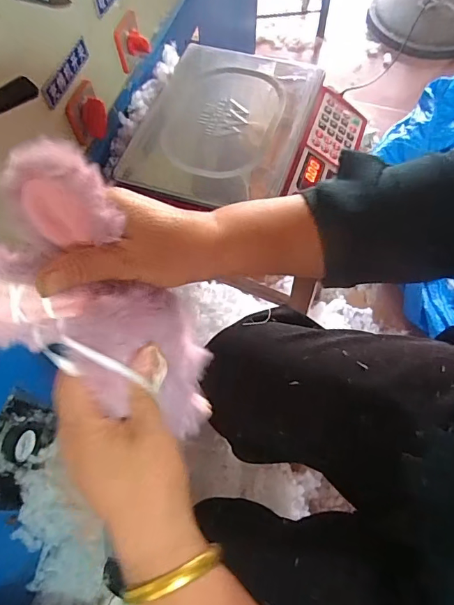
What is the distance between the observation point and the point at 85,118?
563 mm

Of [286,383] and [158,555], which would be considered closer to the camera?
[158,555]

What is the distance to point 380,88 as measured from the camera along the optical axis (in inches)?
55.08

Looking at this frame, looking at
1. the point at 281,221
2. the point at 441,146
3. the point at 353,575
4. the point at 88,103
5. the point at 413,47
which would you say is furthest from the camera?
the point at 413,47

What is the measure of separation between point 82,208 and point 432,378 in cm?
36.6

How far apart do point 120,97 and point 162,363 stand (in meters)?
0.49

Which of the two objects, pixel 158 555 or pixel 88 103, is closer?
pixel 158 555

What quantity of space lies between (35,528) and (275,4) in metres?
1.88

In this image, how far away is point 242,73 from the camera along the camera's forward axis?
2.163 ft

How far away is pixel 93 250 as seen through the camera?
255 mm

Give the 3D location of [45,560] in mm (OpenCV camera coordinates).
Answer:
(-300, 427, 704)

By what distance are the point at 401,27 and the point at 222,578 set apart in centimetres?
180.6

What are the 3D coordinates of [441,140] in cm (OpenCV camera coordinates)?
(59.2, -44.5, 117.7)

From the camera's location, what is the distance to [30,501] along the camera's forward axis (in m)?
0.61

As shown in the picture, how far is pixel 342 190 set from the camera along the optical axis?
1.001ft

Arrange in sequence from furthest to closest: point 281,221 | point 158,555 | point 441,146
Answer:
point 441,146
point 281,221
point 158,555

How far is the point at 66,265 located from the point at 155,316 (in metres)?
0.06

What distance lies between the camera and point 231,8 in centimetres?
140.6

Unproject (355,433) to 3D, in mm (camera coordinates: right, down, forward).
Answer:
(127, 130, 418)

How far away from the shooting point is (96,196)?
24.6 centimetres

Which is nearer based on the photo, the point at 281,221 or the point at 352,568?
the point at 281,221

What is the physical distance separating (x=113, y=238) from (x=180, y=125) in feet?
1.37

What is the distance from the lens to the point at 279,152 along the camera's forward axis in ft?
2.01
